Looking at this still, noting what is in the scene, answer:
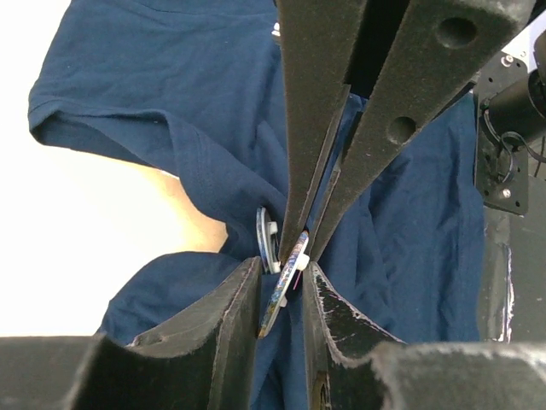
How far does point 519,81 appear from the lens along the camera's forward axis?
0.344 metres

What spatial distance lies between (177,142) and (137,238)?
7.8cm

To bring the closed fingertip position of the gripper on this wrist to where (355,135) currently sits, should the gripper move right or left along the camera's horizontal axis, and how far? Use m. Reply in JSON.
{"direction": "right", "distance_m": 0.020}

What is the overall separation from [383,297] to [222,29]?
0.273m

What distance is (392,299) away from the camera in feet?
0.973

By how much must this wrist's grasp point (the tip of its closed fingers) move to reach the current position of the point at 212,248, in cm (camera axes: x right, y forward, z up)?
(-5.0, 13.8, -0.8)

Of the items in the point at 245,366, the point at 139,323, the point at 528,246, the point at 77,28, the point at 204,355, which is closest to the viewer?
the point at 204,355

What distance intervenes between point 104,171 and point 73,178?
2.1cm

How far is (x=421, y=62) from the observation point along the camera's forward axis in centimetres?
8.1

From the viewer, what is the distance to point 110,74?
30.0 centimetres

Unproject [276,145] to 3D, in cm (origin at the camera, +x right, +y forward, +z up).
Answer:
(0.4, 30.6, 4.9)

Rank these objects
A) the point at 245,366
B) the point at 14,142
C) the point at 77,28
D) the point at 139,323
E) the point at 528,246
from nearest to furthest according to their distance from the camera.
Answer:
the point at 245,366 < the point at 139,323 < the point at 14,142 < the point at 77,28 < the point at 528,246

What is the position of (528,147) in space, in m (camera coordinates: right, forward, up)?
(0.260, 0.354, 0.059)

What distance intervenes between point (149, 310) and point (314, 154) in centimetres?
18.4

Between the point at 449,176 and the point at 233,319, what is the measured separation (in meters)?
0.333

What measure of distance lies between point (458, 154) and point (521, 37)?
211 millimetres

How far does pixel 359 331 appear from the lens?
3.03 inches

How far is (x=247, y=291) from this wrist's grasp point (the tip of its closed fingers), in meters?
0.032

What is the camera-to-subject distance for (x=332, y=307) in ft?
0.307

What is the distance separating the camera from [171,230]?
282 millimetres

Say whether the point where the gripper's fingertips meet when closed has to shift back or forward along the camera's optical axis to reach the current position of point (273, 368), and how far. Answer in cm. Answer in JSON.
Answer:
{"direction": "forward", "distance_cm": 11.6}

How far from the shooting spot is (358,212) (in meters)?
0.297

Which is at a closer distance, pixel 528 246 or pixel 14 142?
pixel 14 142

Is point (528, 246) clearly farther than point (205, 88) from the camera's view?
Yes

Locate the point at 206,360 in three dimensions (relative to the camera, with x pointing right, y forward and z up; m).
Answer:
(-0.012, 0.070, -0.029)

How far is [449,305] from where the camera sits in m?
0.320

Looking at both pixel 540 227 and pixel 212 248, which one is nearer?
pixel 212 248
